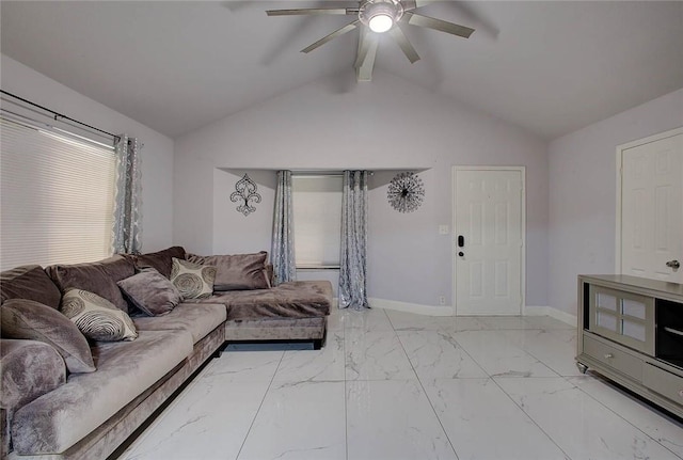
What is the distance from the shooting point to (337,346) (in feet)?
9.83

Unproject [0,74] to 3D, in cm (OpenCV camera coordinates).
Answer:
(-223, -102, 201)

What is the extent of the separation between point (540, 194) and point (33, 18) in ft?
16.7

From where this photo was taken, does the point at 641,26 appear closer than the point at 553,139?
Yes

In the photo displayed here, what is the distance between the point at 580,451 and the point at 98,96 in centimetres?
430

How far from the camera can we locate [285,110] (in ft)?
12.9

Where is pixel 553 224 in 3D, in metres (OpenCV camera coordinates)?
(2.74, -0.07, 3.96)

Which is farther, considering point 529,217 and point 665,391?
point 529,217

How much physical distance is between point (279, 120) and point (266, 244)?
1.73 m

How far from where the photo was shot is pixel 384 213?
4.38 metres

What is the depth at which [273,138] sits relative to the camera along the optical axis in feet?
12.9

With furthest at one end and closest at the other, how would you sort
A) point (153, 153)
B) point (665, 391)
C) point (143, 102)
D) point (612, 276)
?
point (153, 153) → point (143, 102) → point (612, 276) → point (665, 391)

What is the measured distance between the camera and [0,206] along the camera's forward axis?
201cm

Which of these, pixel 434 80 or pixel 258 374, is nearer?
pixel 258 374

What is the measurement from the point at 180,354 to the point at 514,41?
143 inches

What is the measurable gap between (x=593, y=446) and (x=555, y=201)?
121 inches

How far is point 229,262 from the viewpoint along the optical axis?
3.46 m

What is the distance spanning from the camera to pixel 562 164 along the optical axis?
3781 mm

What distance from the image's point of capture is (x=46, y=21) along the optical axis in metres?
1.96

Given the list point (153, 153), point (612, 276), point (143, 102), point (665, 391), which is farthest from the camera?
point (153, 153)

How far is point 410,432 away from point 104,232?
10.3ft

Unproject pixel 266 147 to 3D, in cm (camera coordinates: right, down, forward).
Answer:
(-97, -105, 393)

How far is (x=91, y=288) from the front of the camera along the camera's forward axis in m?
2.22
